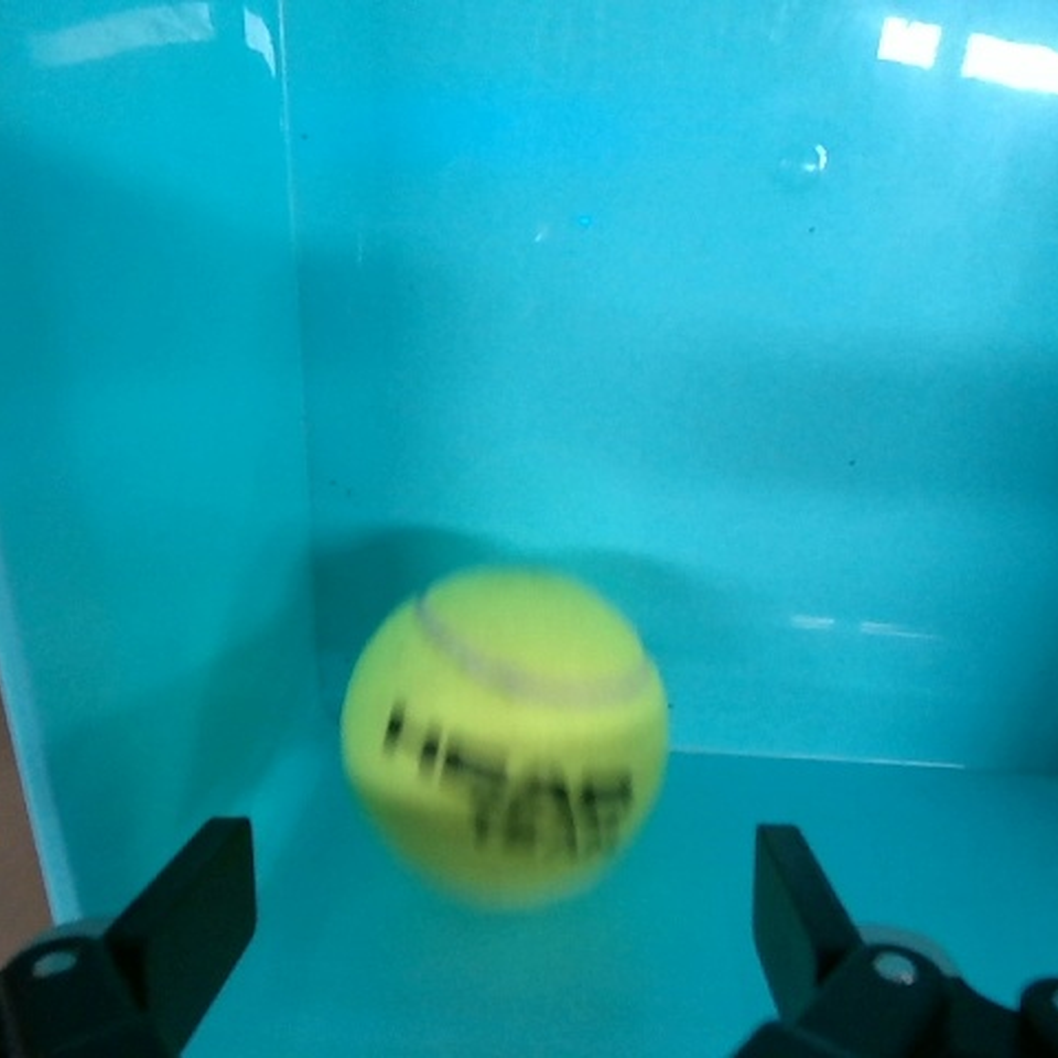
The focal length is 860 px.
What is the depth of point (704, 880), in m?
0.192
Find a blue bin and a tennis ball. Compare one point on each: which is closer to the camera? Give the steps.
Blue bin: at (829, 329), depth ≈ 19.4 cm
Tennis ball: at (505, 726), depth ≈ 16.8 cm
Depths: 16.8 < 19.4
Closer: tennis ball
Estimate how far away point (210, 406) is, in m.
0.160
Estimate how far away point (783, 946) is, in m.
0.127
